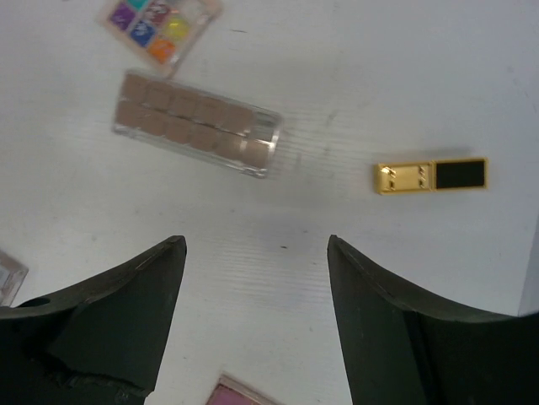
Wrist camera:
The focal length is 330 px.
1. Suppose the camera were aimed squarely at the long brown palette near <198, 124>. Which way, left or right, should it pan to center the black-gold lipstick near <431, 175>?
Right.
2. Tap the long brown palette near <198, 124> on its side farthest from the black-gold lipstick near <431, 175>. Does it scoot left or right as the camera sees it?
Right.
